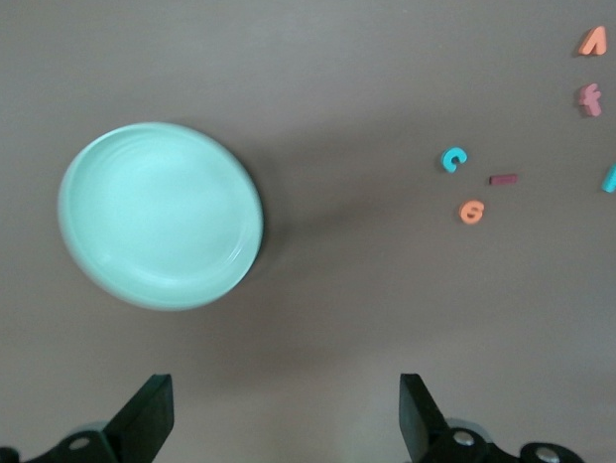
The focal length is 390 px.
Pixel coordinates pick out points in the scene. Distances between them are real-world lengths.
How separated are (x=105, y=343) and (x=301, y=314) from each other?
24.1 cm

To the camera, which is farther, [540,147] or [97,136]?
[540,147]

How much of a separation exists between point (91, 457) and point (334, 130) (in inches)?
13.59

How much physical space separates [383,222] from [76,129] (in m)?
0.328

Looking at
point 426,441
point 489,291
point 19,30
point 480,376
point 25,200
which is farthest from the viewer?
point 480,376

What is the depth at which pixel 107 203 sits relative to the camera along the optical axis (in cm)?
39.7

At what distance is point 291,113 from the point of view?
1.260ft

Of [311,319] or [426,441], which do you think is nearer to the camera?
[426,441]

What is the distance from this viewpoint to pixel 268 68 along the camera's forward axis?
36.8 cm

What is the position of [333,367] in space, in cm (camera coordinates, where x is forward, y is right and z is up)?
(49.5, 3.3, -17.6)

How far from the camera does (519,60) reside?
37.7cm

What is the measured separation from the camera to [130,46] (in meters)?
0.356

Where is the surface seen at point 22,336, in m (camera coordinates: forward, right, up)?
(0.457, -0.341, -0.125)

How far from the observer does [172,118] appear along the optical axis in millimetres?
380

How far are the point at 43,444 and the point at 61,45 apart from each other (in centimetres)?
50.5

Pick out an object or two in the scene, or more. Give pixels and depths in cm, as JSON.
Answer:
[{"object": "green plate", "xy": [160, 217], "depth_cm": 40.6}]

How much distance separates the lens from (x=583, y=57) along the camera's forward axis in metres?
0.379

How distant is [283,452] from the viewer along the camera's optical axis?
54.5 centimetres
